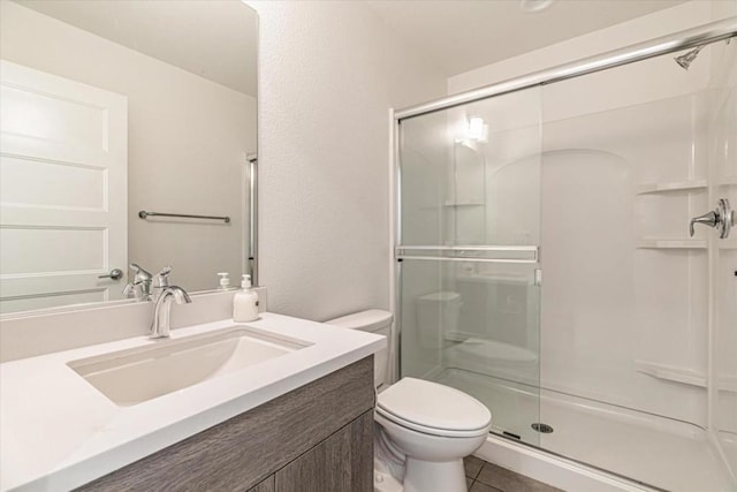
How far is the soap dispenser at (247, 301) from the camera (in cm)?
112.0
